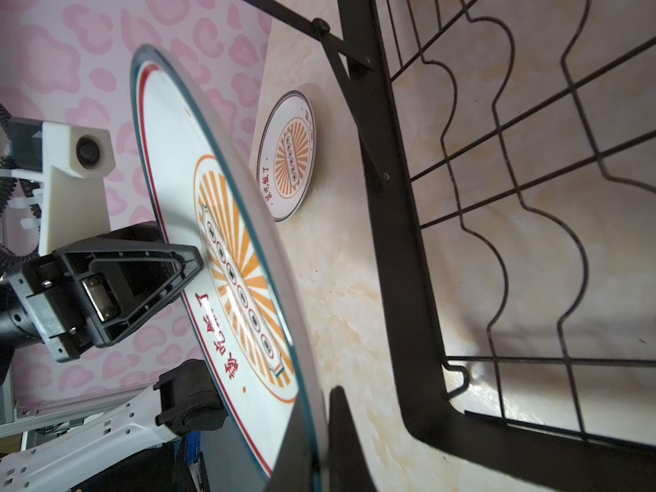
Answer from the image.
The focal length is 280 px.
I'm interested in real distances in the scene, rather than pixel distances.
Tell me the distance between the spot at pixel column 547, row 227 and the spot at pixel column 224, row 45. 630 millimetres
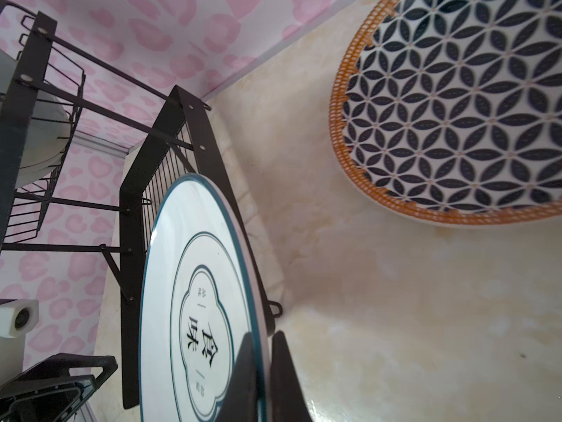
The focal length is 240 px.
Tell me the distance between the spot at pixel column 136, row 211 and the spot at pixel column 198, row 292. 446 millimetres
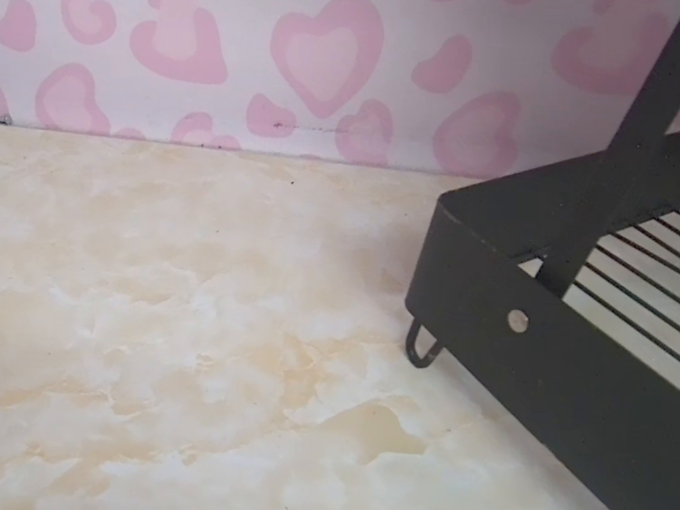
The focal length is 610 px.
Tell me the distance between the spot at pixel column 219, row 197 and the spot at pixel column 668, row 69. 247 millimetres
